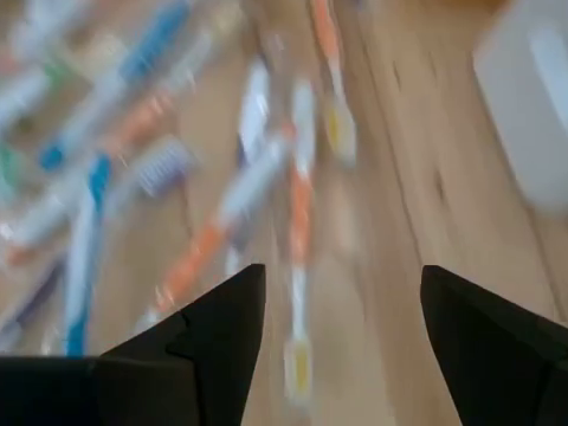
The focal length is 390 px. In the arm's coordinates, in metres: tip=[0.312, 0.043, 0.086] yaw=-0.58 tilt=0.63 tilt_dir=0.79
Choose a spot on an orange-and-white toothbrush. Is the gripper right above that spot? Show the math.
Orange-and-white toothbrush: at (298, 349)
Going straight down, the gripper lands at: (301, 296)
Gap right in the image ≈ 0.000 m
Gap up in the image ≈ -0.027 m
Image right, in the arm's axes = (cos(yaw), sin(yaw)) = (cos(-0.58), sin(-0.58)) = (0.836, -0.548)
Image up, in the arm's axes = (-sin(yaw), cos(yaw)) = (0.548, 0.836)
Move = gap right * image right + gap up * image up = 0.000 * (0.836, -0.548) + (-0.027) * (0.548, 0.836) = (-0.015, -0.023) m
New position = tip + move = (0.312, 0.043) + (-0.015, -0.023) = (0.297, 0.020) m
Length of the move = sqrt((-0.015)^2 + (-0.023)^2) = 0.027 m
Lined up (within 0.02 m)? 0.027 >= 0.02, so no
